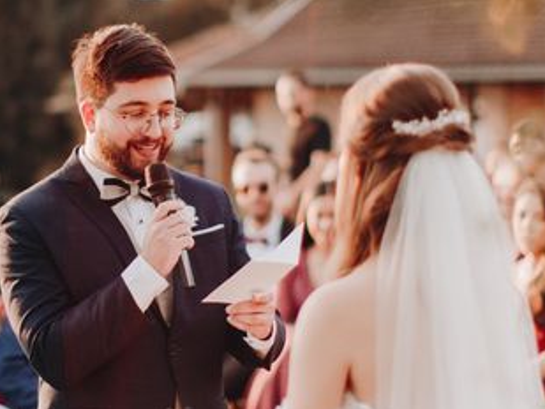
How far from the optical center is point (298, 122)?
9.28m

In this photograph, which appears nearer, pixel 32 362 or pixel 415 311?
pixel 415 311

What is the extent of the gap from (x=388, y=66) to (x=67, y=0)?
3857 centimetres

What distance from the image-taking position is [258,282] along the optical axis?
10.4 ft

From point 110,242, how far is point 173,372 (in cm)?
40

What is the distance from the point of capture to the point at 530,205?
557 cm

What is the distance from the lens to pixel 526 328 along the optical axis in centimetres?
286

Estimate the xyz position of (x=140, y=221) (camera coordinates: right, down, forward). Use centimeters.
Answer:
(-37, 5, 361)

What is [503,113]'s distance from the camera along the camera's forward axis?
2014 cm

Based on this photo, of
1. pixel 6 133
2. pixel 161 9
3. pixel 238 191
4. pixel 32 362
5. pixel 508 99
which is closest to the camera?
pixel 32 362

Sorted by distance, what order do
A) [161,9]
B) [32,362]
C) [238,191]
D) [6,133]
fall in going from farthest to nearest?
[161,9]
[6,133]
[238,191]
[32,362]

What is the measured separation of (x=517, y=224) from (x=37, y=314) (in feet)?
9.10

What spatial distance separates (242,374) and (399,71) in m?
2.96

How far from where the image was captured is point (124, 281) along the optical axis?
10.7 ft

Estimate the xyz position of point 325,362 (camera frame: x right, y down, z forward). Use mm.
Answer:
(103, 310, 2566)

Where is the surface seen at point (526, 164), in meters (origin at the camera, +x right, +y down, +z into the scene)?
(1.10, -0.17, 5.69)

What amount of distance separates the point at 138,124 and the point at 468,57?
17.1m

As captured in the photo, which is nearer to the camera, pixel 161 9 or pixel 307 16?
pixel 307 16

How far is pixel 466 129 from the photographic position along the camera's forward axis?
107 inches

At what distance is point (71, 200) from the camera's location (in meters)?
3.54

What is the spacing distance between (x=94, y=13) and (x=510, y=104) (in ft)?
71.0

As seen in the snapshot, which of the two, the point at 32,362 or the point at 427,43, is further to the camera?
the point at 427,43

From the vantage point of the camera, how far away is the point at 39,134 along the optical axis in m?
24.1
